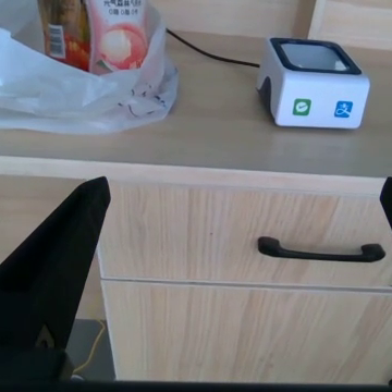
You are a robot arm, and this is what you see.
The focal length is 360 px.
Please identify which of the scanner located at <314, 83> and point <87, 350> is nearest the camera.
The scanner located at <314, 83>
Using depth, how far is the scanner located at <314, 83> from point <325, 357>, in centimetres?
40.0cm
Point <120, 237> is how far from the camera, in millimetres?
360mm
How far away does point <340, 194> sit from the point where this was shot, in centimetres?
31.3cm
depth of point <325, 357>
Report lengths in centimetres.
50.9cm
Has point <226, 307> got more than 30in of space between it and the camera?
No
